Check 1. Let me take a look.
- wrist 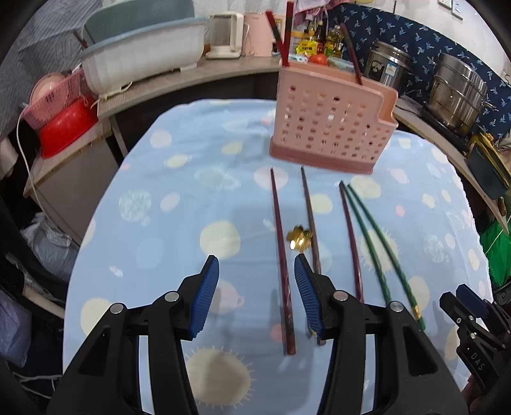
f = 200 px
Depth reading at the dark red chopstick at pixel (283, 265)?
Somewhere near 19.9 centimeters.

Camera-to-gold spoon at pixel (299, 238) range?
Somewhere near 21.2 centimeters.

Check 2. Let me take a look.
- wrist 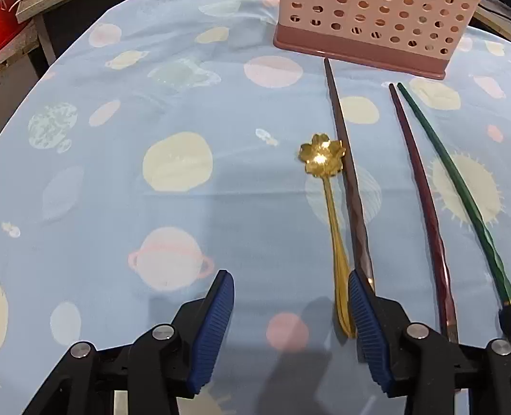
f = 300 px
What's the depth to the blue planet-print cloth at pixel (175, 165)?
Roughly 17.7 centimeters from the viewpoint.

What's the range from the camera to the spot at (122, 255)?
14.6 centimeters, roughly.

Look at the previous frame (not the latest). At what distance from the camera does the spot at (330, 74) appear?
The depth is 22.5 centimeters.

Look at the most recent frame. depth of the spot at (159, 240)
Estimated at 15.1 centimeters.

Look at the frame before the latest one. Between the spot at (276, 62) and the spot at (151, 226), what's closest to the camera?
Going with the spot at (151, 226).

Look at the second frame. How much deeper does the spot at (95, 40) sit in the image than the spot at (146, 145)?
Around 8.6 centimeters deeper.

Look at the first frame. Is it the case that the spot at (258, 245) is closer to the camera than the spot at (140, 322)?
no

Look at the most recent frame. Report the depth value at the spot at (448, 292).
Roughly 12.9 centimeters from the viewpoint.

